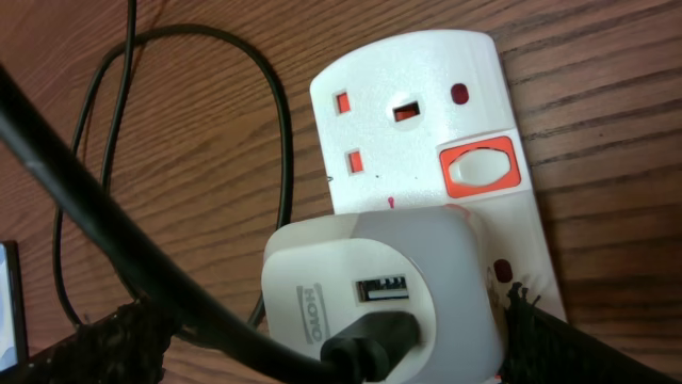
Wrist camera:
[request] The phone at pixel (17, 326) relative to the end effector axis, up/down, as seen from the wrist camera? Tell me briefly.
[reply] Estimate: 0.187 metres down.
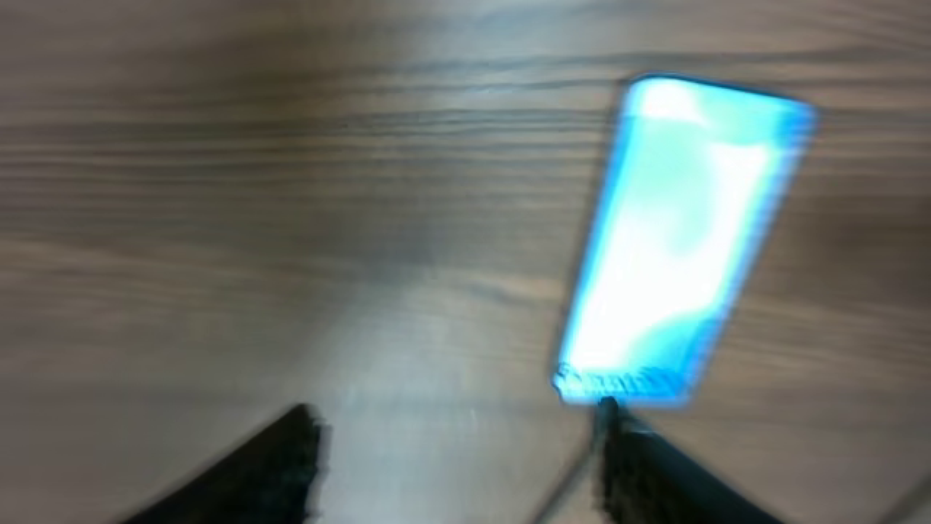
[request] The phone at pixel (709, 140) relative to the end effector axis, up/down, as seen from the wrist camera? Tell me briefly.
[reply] Estimate: 0.031 metres up.
